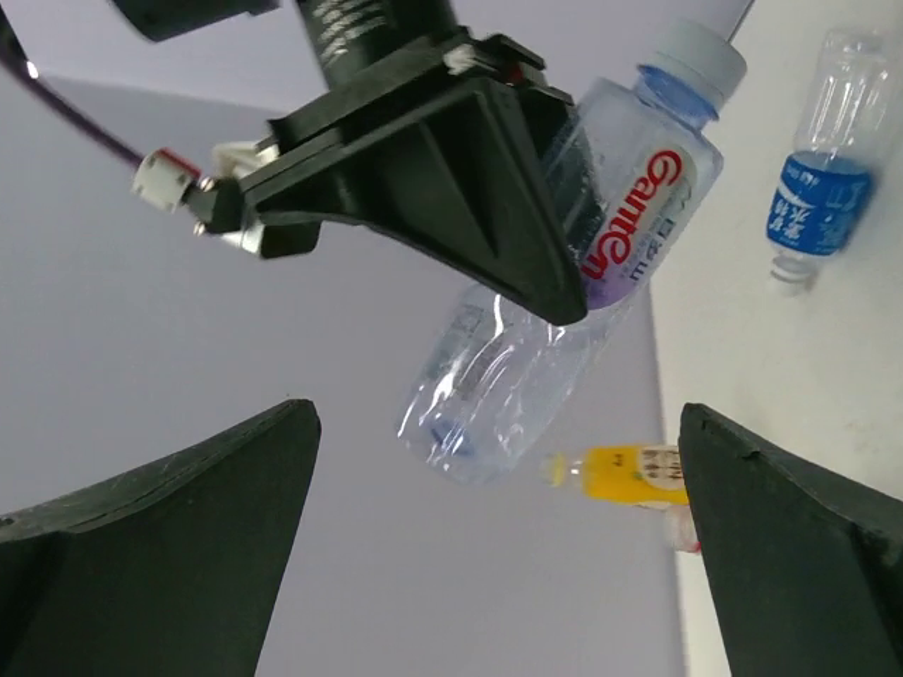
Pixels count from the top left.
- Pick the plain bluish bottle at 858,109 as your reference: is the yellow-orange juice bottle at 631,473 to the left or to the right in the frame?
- left
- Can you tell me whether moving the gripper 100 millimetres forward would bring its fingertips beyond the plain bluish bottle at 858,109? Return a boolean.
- false
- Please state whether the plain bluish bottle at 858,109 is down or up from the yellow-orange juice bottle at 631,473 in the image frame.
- up
